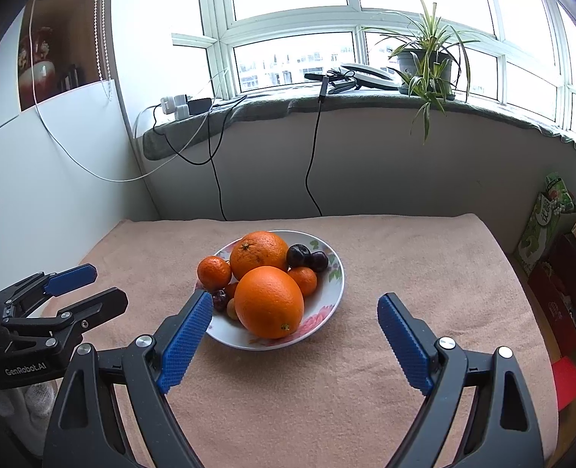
Report the point-to-point distance between the potted plant @ (424, 64) and the windowsill @ (368, 102). 5.9 inches
By how much does the camera's distance to the potted plant @ (424, 64) exceed its distance to point (224, 390)? 2.7 inches
Taking 20 inches as the threshold, is the floral plate @ (335, 291) beyond it from the camera? Return a boolean. False
Is the windowsill @ (368, 102) nearer the camera than point (254, 141), or is it the reverse? The windowsill @ (368, 102)
point (445, 133) further from lens than point (367, 86)
Return a boolean. False
Is point (271, 403) at less than 10 inches from the camera? Return a boolean. True
